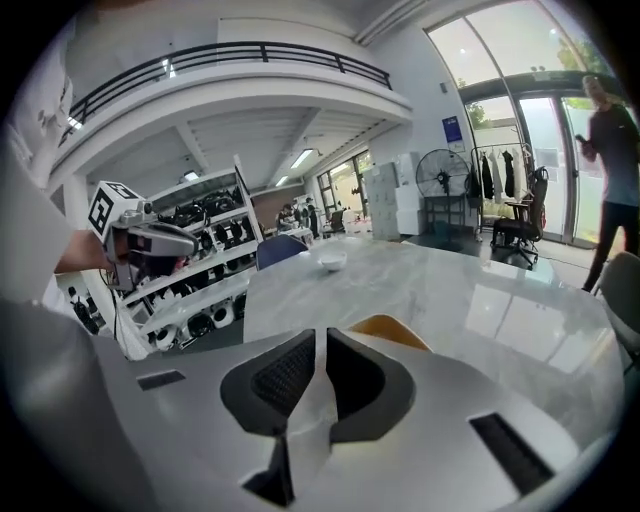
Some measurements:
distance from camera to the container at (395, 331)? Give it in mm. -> Depth: 231 millimeters.
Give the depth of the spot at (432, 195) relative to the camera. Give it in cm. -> Around 231 centimeters.
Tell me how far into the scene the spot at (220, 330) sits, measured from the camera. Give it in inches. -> Estimated at 56 inches.
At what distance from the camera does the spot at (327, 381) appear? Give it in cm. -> That's 20 centimeters.
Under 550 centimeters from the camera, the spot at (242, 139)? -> yes
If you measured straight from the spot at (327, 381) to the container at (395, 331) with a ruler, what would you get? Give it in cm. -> The distance is about 14 centimeters.
